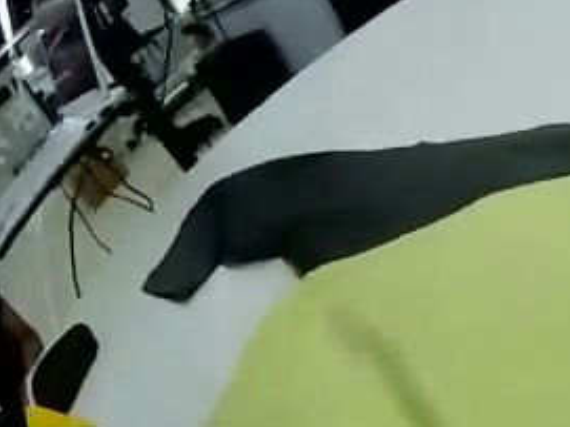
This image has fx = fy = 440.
Query: Estimate the distance between the camera and the spot at [118, 329].
Result: That's 38.6 cm.
Query: Assess if the spot at [152, 402] is at a larger distance from the camera than the spot at [396, 282]. True or false?
Result: True.
Query: Tell me the distance from the viewpoint to the spot at [345, 45].
Result: The camera is 61.0 cm from the spot at [345, 45].
Query: Can you see whether the spot at [194, 171] or the spot at [104, 322] is farther from the camera?
Result: The spot at [194, 171] sits farther back.
Query: Determine the distance from the spot at [345, 45] to the spot at [240, 165].
Result: That's roughly 26.5 cm.
